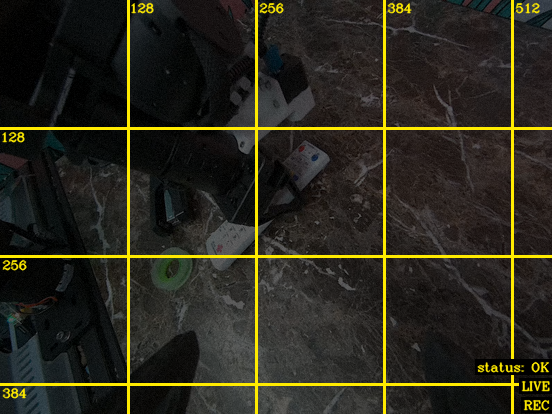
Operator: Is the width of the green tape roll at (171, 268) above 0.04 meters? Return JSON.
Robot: {"answer": true}
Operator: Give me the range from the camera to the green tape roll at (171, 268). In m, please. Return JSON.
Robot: {"answer_m": 0.313}
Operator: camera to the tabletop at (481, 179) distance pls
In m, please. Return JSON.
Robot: {"answer_m": 0.276}
